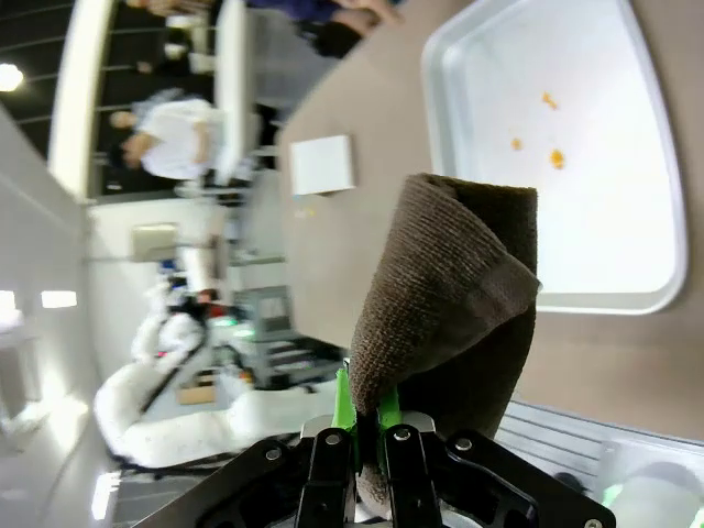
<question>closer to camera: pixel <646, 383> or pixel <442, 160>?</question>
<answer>pixel <646, 383></answer>
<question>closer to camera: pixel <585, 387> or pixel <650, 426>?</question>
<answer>pixel <650, 426></answer>
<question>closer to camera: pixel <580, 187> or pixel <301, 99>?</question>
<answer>pixel <580, 187></answer>
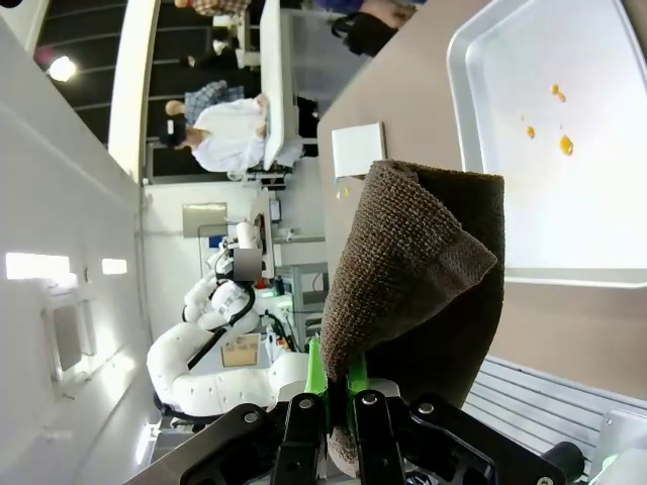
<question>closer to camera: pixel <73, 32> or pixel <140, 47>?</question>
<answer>pixel <73, 32></answer>
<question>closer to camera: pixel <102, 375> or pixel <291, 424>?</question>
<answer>pixel <291, 424></answer>
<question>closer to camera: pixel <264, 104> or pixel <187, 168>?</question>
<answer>pixel <264, 104></answer>
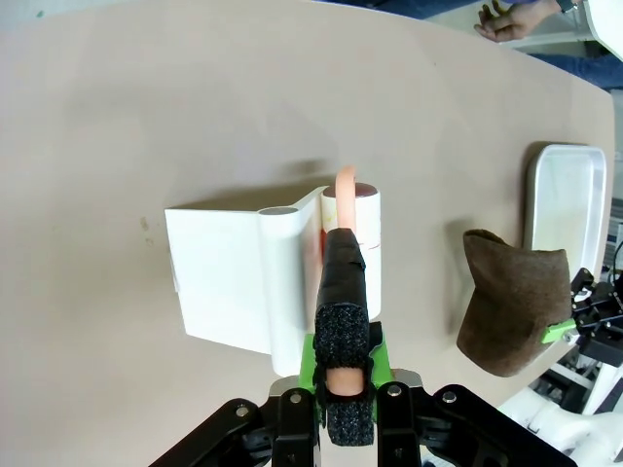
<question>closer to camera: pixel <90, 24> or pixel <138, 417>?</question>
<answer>pixel <90, 24></answer>
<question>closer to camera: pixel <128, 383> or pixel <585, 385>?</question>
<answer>pixel <128, 383></answer>
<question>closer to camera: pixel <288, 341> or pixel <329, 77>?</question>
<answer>pixel <288, 341></answer>
